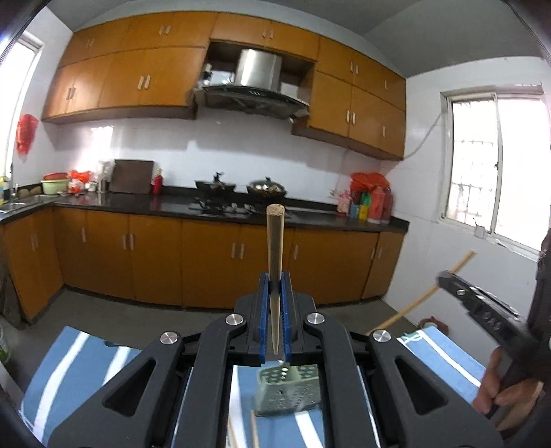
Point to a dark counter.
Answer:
[179, 206]

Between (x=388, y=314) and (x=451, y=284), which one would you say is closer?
(x=451, y=284)

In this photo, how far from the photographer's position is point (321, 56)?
1379 mm

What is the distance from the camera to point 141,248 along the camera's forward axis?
1203 millimetres

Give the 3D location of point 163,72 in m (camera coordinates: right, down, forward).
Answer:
(-0.820, -1.119, 1.111)

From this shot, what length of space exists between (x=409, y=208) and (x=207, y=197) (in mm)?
1828

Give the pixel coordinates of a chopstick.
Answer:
(275,248)

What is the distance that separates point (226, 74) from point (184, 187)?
1.111 metres

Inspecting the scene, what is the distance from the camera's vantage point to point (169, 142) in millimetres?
1590

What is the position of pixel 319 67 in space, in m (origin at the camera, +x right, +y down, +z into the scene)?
(0.377, -1.312, 1.408)

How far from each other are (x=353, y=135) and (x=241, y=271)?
1.431m

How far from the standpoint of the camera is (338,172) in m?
2.075

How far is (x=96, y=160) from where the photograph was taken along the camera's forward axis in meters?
1.337

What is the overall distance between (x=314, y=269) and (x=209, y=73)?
1.888 metres

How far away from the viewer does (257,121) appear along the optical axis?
1.752 metres

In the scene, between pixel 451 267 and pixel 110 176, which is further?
pixel 110 176

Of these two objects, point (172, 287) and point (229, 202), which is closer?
point (172, 287)

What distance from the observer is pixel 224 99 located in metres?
1.385

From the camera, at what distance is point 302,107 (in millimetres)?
1414
